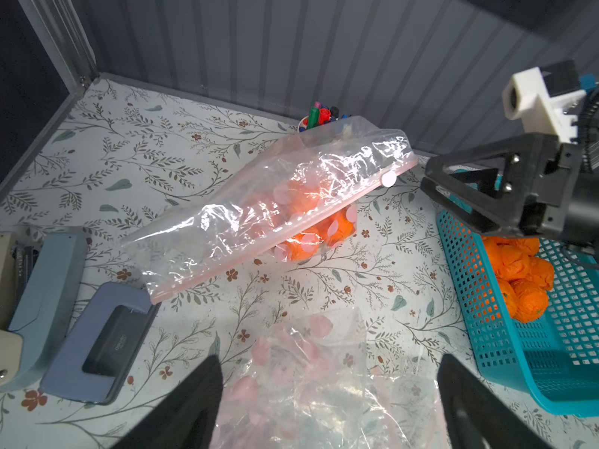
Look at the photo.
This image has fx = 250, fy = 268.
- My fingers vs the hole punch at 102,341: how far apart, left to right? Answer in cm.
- 24.0 centimetres to the left
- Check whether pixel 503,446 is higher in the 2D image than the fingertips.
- no
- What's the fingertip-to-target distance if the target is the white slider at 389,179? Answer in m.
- 0.168 metres
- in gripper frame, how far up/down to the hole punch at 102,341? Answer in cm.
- 13.6 centimetres down
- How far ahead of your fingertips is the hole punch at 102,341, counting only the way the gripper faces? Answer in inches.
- 4.9 inches
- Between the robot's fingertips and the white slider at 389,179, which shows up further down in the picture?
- the robot's fingertips
